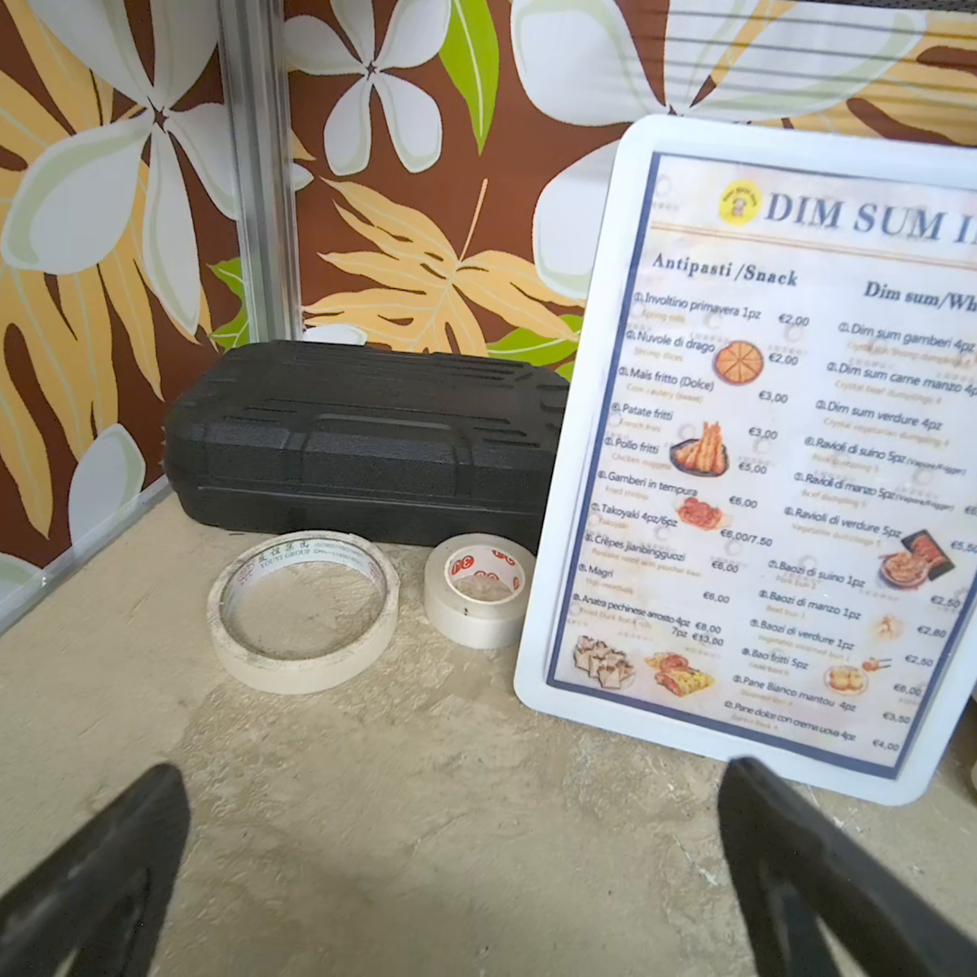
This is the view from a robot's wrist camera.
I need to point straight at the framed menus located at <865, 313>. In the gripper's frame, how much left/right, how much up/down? Right 0.14 m and up 0.05 m
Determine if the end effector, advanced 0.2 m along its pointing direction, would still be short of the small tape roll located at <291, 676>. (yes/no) No
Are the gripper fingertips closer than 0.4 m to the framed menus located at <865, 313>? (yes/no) Yes
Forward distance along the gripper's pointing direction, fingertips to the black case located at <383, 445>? 0.21 m
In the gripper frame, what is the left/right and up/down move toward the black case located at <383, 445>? Left 0.04 m and down 0.03 m
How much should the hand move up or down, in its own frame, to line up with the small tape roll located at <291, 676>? Down 0.09 m
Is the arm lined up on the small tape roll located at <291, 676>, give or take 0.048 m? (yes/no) No
